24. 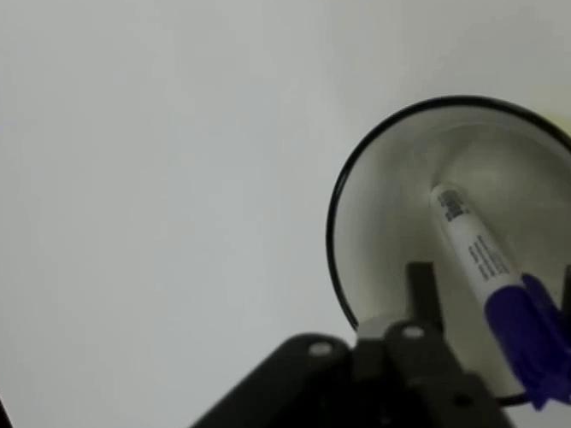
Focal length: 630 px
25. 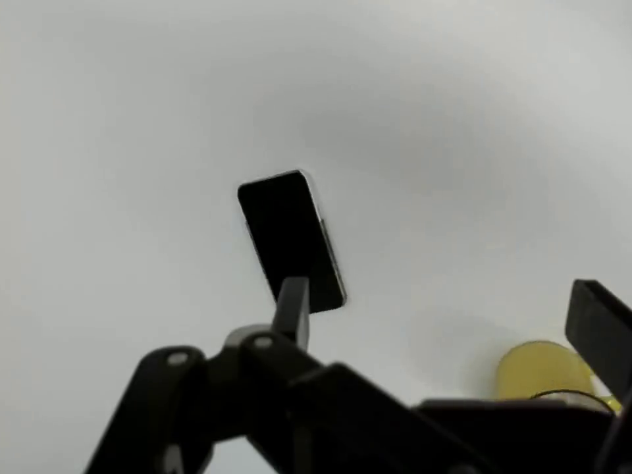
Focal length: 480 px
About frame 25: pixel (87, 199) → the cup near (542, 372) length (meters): 0.48
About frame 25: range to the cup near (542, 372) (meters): 0.43
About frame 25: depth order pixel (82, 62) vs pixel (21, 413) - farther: pixel (21, 413)
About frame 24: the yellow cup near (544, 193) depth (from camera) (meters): 0.23
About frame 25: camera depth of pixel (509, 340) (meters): 0.48
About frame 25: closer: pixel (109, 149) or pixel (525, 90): pixel (525, 90)
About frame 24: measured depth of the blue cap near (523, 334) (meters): 0.15
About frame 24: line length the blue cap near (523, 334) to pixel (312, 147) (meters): 0.18
